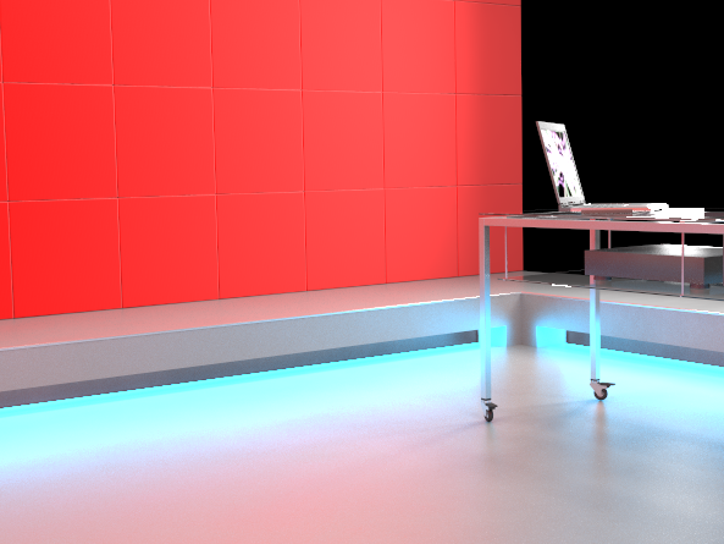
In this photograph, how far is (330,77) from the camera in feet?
17.8

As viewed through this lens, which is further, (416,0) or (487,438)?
(416,0)

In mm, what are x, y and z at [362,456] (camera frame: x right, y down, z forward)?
(-1, 542, 3196)

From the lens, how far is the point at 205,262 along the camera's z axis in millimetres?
5079

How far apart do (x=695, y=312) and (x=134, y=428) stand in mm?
2274

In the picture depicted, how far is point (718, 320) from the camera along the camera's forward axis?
4.33 metres

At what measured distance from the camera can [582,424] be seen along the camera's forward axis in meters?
3.57

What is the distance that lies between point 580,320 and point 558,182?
1.63m

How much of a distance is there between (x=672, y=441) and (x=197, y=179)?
8.47 ft

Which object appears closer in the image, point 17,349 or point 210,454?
point 210,454

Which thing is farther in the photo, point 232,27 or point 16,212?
point 232,27

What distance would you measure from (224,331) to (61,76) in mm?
1365

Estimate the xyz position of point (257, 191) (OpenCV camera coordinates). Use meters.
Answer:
(-0.51, -0.39, 5.22)

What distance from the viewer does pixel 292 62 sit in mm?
5297

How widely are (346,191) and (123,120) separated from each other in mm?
1263

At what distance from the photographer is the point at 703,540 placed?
8.04ft

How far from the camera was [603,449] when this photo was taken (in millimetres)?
3255

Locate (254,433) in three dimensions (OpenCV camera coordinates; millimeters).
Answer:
(-349, 522, 3499)

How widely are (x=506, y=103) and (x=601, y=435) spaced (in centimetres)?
310

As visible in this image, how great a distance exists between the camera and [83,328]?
422cm

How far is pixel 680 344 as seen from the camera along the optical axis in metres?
4.49

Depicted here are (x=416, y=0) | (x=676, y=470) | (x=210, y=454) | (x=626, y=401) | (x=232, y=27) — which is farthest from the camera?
(x=416, y=0)

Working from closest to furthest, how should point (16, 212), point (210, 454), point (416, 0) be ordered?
point (210, 454) < point (16, 212) < point (416, 0)
